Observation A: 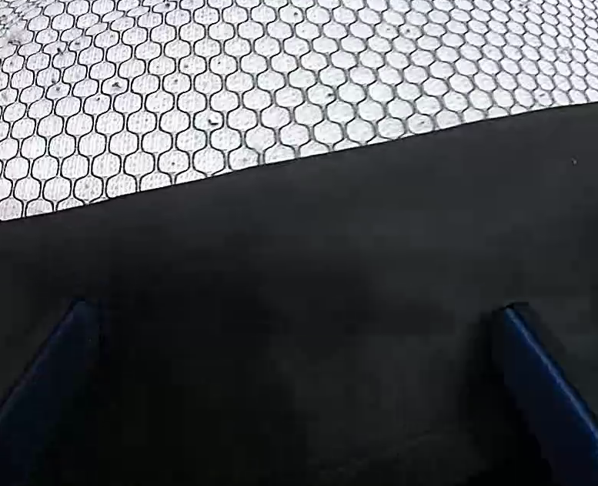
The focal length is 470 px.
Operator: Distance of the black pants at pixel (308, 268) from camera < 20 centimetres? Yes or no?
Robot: yes
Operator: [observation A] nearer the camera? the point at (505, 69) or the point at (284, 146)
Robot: the point at (284, 146)
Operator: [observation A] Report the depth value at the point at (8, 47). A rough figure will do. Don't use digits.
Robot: fifteen centimetres
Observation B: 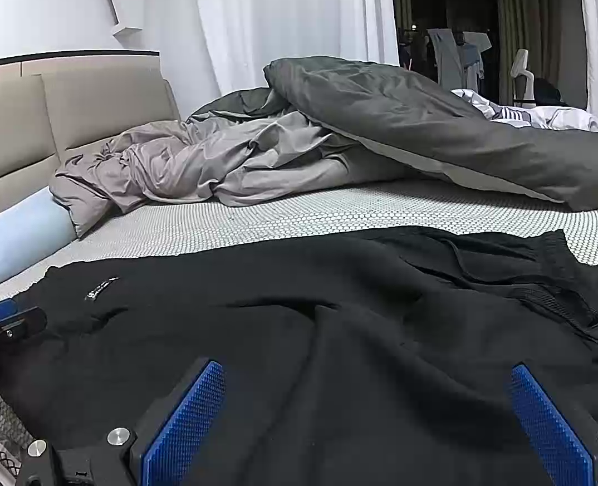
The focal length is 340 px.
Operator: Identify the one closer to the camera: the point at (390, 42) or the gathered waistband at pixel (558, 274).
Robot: the gathered waistband at pixel (558, 274)
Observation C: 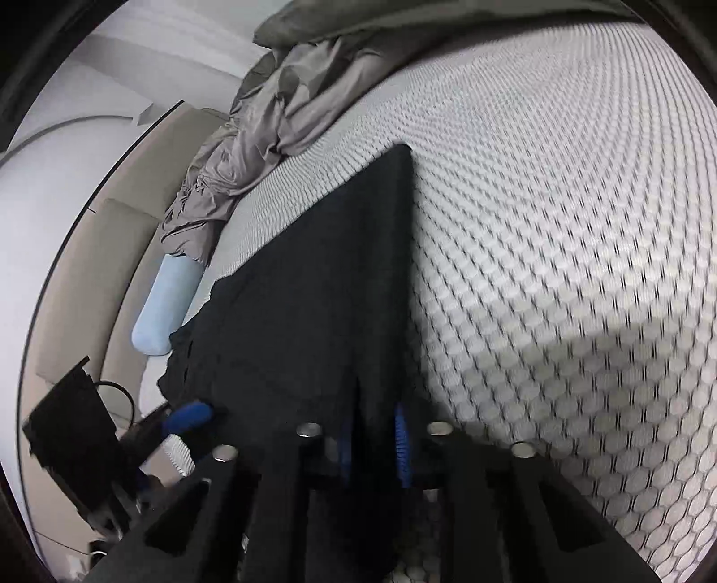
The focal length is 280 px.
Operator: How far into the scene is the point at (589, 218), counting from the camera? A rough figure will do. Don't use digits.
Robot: nine centimetres
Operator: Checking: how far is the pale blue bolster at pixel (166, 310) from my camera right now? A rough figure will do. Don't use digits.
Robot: seventy-two centimetres
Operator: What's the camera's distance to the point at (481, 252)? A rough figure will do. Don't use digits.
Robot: fourteen centimetres
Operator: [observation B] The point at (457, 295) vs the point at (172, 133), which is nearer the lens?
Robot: the point at (457, 295)
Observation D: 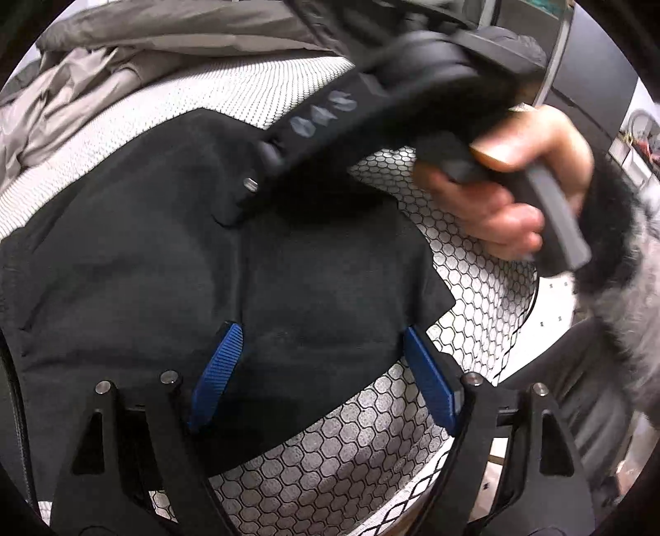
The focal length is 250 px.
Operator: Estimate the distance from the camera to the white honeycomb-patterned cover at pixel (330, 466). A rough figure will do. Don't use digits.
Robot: nine centimetres
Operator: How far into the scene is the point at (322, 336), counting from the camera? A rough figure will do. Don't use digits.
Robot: eleven centimetres
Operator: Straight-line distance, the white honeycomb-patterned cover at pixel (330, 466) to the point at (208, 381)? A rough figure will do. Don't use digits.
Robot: seven centimetres
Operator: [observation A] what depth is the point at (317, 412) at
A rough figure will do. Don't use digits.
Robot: eleven centimetres
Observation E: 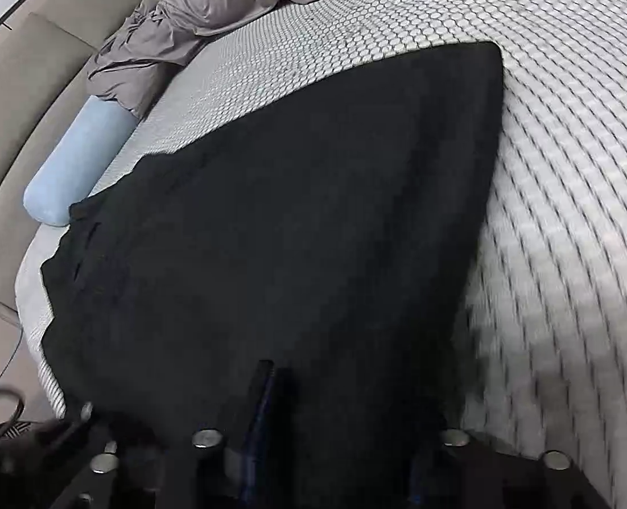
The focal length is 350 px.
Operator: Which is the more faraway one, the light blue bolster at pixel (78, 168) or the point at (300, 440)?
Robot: the light blue bolster at pixel (78, 168)
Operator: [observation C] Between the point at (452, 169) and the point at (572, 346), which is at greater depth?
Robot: the point at (452, 169)
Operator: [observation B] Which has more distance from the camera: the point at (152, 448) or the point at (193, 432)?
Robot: the point at (193, 432)
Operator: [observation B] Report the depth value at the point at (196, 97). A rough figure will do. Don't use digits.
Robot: two hundred ten centimetres
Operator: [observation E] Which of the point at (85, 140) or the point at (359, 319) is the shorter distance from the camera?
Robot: the point at (359, 319)
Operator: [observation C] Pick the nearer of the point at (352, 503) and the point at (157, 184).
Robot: the point at (352, 503)
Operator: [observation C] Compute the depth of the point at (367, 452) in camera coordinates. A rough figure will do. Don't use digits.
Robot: ten centimetres
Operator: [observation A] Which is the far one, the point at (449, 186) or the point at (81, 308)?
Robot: the point at (449, 186)
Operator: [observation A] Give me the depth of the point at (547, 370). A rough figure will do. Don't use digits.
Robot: nine centimetres
